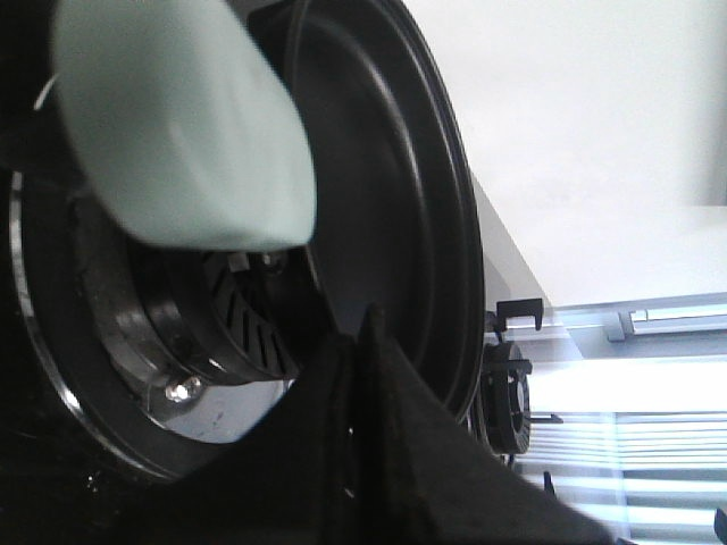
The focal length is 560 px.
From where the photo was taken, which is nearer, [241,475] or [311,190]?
[241,475]

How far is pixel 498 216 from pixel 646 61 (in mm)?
347

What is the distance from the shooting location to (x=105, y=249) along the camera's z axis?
6.85 inches

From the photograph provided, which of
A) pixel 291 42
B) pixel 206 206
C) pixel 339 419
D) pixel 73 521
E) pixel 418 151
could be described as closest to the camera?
pixel 206 206

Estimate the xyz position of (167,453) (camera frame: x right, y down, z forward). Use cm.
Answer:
(-6.7, 7.0, 19.0)

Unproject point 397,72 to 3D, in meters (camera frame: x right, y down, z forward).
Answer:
(0.014, -0.075, 0.240)

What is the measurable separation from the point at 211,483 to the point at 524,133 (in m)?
0.62

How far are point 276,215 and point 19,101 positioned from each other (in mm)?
124

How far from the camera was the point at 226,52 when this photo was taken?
70mm

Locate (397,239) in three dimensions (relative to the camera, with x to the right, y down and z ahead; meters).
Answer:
(0.015, -0.004, 0.256)

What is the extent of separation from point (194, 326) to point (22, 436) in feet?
0.18

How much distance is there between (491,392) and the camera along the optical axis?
1.810 ft

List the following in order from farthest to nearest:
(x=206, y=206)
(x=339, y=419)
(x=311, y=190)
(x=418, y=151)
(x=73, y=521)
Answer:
1. (x=418, y=151)
2. (x=73, y=521)
3. (x=311, y=190)
4. (x=339, y=419)
5. (x=206, y=206)

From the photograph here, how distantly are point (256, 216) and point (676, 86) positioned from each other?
1.893 ft

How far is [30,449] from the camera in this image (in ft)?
0.51

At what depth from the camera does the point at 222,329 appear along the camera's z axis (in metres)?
0.18

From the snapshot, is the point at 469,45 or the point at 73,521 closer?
the point at 73,521

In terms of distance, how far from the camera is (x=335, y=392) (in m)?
0.09

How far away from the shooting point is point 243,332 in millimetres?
191

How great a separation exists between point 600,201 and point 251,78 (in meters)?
0.77

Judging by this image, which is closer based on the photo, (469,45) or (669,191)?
(469,45)

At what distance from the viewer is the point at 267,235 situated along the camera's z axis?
0.283ft

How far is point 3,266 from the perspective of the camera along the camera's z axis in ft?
0.50
